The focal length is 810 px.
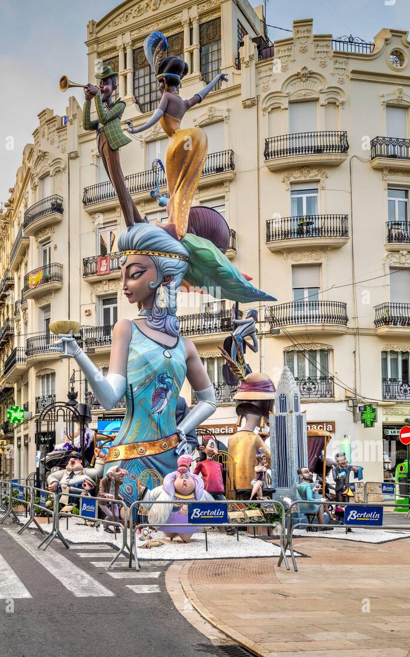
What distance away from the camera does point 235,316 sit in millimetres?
26462

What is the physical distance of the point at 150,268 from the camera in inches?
692

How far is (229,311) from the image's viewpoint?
34183 mm

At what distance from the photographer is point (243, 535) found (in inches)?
639

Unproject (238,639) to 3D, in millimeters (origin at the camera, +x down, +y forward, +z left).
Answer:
(2909, 7573, -310)

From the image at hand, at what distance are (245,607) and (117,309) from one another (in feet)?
100

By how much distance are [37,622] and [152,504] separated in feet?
20.3

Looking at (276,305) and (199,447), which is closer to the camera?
(199,447)

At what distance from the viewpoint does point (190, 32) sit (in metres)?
38.4

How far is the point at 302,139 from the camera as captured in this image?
3434 cm

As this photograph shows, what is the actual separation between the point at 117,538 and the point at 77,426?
937 inches

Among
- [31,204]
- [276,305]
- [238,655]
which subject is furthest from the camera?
[31,204]

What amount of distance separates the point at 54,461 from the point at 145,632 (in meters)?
16.6

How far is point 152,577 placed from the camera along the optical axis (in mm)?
11555

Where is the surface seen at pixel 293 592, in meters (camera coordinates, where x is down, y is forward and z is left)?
(3.32, 10.21, -1.11)

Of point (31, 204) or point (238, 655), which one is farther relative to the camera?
point (31, 204)

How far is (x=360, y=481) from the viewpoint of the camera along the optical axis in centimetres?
2941

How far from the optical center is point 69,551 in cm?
1423

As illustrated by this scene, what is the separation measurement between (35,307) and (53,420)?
12845 mm

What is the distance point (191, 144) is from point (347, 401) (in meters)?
16.6

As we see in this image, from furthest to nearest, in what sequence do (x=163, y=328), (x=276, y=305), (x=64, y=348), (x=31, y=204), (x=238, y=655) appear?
1. (x=31, y=204)
2. (x=276, y=305)
3. (x=163, y=328)
4. (x=64, y=348)
5. (x=238, y=655)

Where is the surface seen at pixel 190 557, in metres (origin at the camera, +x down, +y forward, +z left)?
(3.79, 13.36, 0.25)

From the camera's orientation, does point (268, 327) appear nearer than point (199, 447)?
No
